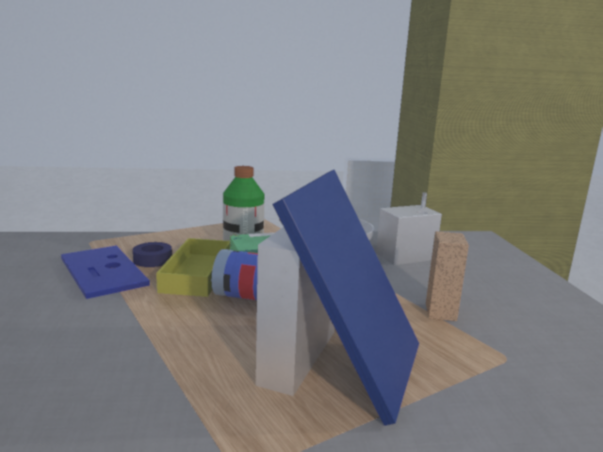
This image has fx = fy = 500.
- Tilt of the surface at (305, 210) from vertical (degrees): 31
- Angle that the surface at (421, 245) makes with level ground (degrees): 90
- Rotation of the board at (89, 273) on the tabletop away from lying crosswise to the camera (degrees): 55
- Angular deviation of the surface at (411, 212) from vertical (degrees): 88
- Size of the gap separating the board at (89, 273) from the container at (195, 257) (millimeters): 17
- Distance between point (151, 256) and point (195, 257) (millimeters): 68
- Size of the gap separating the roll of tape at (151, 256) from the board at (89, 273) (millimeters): 5
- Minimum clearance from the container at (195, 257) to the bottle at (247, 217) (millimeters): 6
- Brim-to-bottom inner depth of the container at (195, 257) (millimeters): 25
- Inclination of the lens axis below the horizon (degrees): 18
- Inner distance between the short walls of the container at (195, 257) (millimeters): 131
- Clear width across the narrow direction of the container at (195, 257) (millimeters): 60
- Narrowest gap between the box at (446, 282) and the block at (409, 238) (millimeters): 131
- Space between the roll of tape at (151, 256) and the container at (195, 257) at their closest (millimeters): 17
